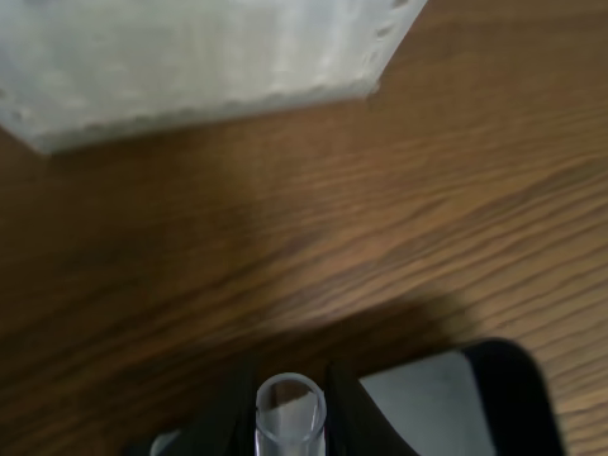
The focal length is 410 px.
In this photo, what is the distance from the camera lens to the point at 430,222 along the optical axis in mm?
230

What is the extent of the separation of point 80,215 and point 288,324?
11.8 cm

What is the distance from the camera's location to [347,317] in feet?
0.697

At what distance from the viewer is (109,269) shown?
0.653 ft

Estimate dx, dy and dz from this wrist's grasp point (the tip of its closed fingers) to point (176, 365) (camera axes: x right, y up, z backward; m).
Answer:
(-0.058, -0.030, -0.099)

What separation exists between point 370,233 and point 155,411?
0.139 metres

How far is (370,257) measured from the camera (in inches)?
8.68

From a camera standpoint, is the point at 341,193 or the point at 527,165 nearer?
the point at 341,193

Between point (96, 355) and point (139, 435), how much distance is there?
42 millimetres

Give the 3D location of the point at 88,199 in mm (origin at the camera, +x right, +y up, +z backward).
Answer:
(-110, 15, -204)

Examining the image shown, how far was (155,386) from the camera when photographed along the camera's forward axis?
19.2 cm

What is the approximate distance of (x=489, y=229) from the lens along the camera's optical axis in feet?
0.769

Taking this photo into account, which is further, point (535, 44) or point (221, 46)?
point (535, 44)

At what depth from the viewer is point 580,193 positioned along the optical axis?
24.8cm

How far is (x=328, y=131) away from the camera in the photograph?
0.758ft

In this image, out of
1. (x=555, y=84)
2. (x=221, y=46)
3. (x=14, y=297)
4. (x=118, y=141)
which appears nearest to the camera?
(x=221, y=46)

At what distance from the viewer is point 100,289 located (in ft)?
0.645

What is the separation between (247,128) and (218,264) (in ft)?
0.249

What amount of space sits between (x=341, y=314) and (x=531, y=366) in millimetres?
87

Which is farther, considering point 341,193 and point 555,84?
point 555,84

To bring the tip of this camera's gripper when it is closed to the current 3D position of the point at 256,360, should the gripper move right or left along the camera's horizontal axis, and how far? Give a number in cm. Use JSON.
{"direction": "left", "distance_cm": 2.0}

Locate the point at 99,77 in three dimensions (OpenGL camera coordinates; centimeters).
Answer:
(-8.4, 6.1, -16.4)

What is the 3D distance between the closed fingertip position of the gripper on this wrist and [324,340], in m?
0.115

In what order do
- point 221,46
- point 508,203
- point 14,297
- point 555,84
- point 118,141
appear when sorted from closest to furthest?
point 221,46, point 14,297, point 118,141, point 508,203, point 555,84

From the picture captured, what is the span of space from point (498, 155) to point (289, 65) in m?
0.136

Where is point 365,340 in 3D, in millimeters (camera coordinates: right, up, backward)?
(31, -58, -212)

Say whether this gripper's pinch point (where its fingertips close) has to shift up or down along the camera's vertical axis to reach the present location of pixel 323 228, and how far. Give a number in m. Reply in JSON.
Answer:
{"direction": "up", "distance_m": 0.036}
